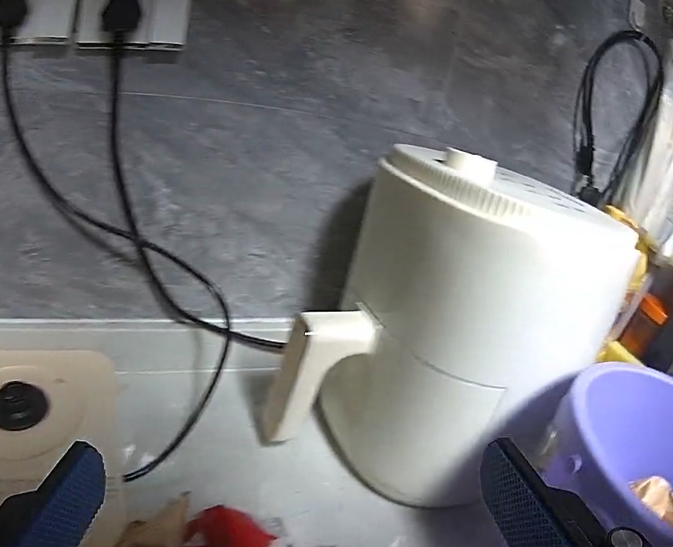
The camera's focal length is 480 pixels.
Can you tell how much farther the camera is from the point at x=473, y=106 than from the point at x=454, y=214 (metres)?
0.189 m.
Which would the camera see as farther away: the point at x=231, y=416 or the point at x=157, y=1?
The point at x=231, y=416.
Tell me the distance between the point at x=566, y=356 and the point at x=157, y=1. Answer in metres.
0.403 m.
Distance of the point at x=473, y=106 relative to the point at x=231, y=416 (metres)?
0.398 m.
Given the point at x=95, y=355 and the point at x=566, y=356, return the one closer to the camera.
The point at x=566, y=356.
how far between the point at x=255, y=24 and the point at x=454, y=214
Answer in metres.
0.230 m.
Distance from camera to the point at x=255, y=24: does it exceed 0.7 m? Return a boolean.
False
